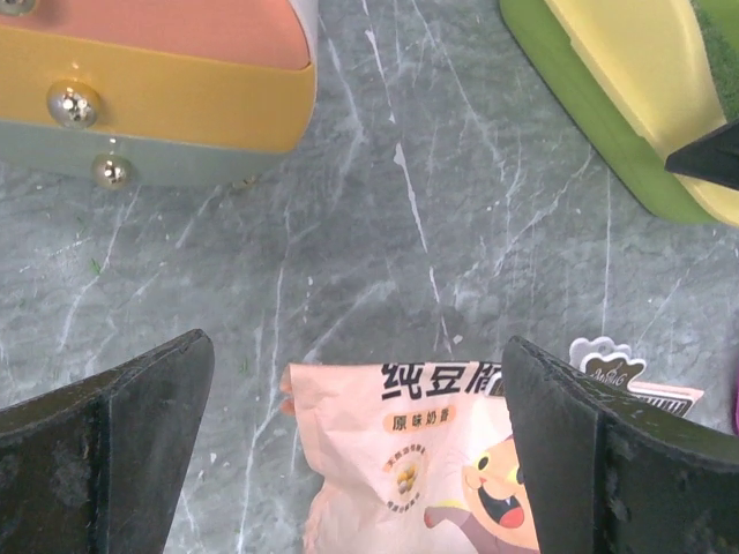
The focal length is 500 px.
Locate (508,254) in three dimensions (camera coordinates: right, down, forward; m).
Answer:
(0.123, -0.020, 0.438)

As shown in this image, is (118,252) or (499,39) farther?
(499,39)

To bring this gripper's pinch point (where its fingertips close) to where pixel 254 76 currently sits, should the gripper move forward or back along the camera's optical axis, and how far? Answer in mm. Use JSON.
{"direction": "forward", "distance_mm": 88}

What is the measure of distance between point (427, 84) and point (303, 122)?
0.712 ft

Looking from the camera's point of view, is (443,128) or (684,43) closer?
(684,43)

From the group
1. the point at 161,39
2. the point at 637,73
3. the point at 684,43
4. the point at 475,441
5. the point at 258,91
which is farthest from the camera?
the point at 637,73

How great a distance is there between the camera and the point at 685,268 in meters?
0.483

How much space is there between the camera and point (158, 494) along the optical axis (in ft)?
0.373

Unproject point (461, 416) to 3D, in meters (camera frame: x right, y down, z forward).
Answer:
(0.056, 0.085, 0.304)

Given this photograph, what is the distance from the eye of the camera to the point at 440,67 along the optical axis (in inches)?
18.30

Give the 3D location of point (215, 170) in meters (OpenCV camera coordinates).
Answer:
(-0.101, -0.070, 0.330)

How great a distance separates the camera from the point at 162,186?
379mm

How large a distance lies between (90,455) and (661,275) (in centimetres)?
51.0

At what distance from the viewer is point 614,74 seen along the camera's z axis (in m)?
0.400

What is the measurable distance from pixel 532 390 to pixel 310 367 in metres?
0.164

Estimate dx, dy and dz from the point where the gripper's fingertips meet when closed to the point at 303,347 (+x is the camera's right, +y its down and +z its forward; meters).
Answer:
(-0.046, 0.035, 0.229)

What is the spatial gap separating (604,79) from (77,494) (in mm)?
453

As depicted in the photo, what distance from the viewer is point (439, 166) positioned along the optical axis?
1.446 feet

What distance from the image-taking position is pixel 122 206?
14.55 inches

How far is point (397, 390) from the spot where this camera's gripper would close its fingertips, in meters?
0.134

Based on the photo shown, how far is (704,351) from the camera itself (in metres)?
0.467

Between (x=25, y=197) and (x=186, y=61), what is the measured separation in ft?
0.689

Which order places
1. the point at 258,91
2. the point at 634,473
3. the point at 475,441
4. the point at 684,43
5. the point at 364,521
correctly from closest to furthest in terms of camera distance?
the point at 634,473, the point at 258,91, the point at 364,521, the point at 475,441, the point at 684,43

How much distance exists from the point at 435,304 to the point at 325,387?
0.170 metres

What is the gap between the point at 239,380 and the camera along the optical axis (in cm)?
36.2

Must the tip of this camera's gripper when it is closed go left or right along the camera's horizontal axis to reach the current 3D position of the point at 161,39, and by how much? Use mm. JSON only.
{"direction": "left", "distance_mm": 86}

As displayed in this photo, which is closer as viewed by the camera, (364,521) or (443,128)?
(364,521)
